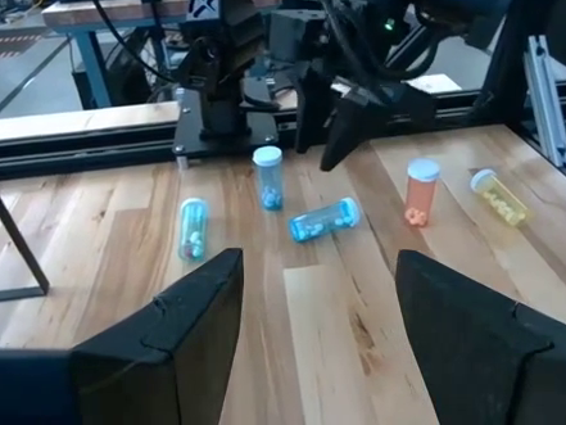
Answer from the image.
The bottle at pixel x=485, y=185, left or right of the fingertips, and how much? Use a full sentence.
=> Measured sideways from the fingers, the position of the bottle at pixel x=485, y=185 is 0.183 meters to the right.
Does the TCP fall short of the white cap at pixel x=422, y=167 after 0.6 meters along its heading? Reply YES or NO.
=> NO
After going 0.2 meters forward, am I still short of the bottle at pixel x=485, y=185? Reply YES or NO.
=> YES
